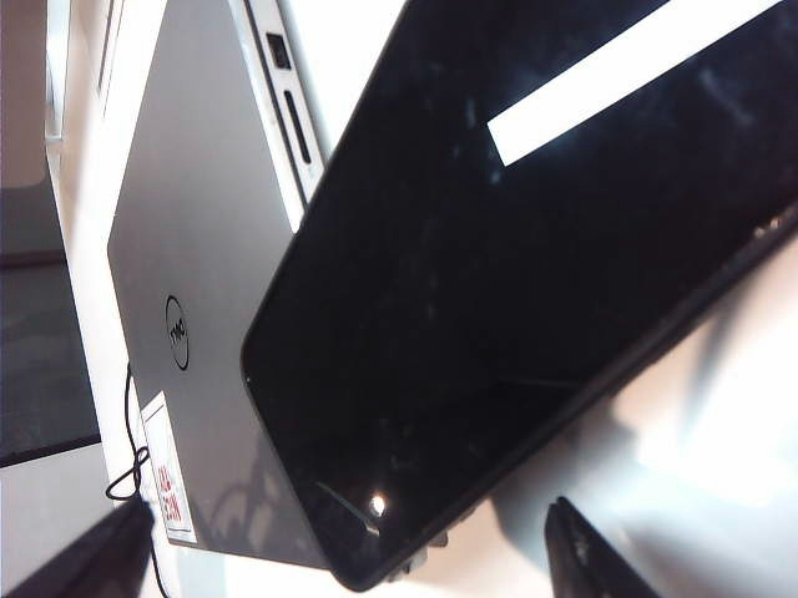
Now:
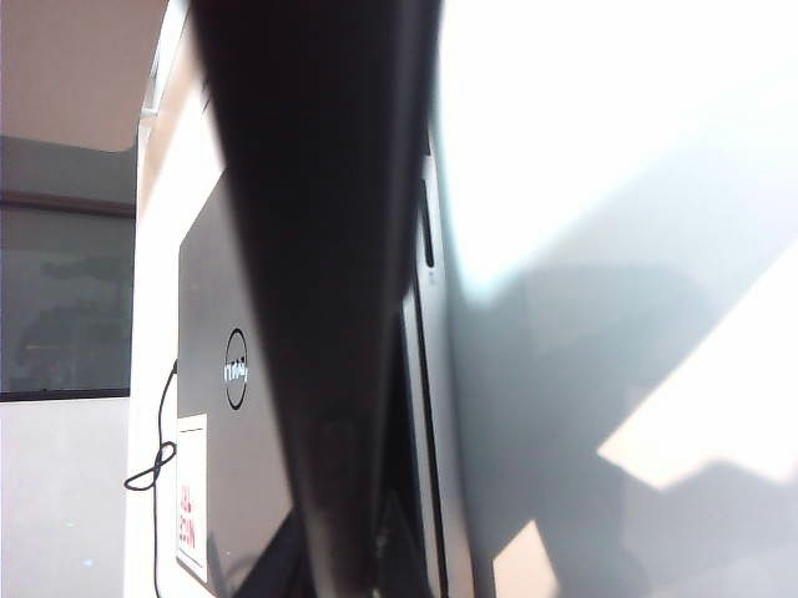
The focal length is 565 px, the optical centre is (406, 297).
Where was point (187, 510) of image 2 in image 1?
[167, 489]
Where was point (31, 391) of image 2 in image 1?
[2, 461]
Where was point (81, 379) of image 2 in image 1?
[50, 438]
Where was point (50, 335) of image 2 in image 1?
[8, 401]
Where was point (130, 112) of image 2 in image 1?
[36, 144]
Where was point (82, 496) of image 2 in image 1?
hidden
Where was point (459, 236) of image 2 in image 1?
hidden
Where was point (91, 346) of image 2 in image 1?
[53, 404]
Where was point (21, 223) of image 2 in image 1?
out of view
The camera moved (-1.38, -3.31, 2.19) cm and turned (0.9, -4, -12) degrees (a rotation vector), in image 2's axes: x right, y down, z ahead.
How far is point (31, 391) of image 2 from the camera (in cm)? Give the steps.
In image 1: (2, 461)
Lens distortion: small
Corrected for the turn = (2, 461) rotated by (-0.9, 4, 12) degrees = (33, 383)
Parallax in y = 383 - 391 = -8 px, too small to triangulate
Depth by eye ≈ 271.9 cm
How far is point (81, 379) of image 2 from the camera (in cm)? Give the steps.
In image 1: (50, 438)
Lens distortion: small
Corrected for the turn = (50, 438) rotated by (-0.9, 4, 12) degrees = (81, 371)
Parallax in y = 371 - 379 = -8 px, too small to triangulate
Depth by eye ≈ 286.2 cm
